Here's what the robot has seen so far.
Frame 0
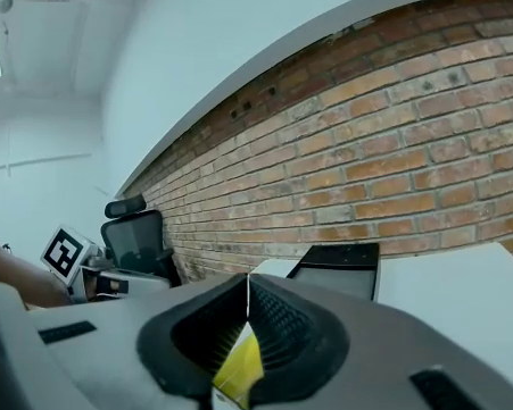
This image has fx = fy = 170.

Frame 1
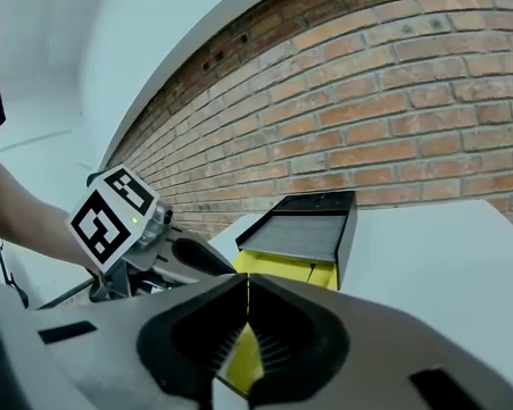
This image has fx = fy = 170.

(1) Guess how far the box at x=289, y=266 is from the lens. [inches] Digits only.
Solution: 13.1
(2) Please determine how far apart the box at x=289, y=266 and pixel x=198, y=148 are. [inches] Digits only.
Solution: 25.0
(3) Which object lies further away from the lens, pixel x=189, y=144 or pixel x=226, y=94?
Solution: pixel x=189, y=144
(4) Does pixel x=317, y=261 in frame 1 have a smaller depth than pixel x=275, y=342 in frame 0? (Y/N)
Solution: N
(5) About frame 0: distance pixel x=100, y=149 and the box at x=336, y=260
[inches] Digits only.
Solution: 118.5
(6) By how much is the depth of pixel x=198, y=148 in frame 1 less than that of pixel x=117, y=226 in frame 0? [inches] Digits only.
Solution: 15.8
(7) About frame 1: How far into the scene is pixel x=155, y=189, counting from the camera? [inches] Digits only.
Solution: 44.5
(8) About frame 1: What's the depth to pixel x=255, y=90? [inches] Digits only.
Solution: 18.8
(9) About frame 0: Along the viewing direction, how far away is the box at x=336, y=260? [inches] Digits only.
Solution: 16.0
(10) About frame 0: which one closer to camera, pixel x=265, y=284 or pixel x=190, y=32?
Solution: pixel x=265, y=284
